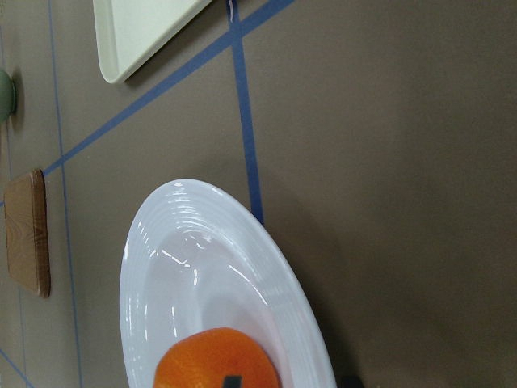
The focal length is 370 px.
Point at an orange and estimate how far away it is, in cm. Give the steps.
Location: (212, 355)
Endpoints: (162, 357), (267, 357)
Size in pixels = 267 - 162 = 105 px
Physical size: about 5.4 cm
Distance = focal length * physical size / size in pixels = 370 * 5.4 / 105 = 19.0 cm
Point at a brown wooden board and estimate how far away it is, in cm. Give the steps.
Location: (24, 196)
Endpoints: (23, 175), (29, 289)
Size in pixels = sqrt((29 - 23)^2 + (289 - 175)^2) = 114 px
Physical size: about 20.3 cm
Distance = focal length * physical size / size in pixels = 370 * 20.3 / 114 = 65.9 cm
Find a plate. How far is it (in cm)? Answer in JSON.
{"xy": [203, 268], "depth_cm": 24.4}
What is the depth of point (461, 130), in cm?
14.2
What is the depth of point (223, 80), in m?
0.25
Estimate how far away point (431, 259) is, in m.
0.15
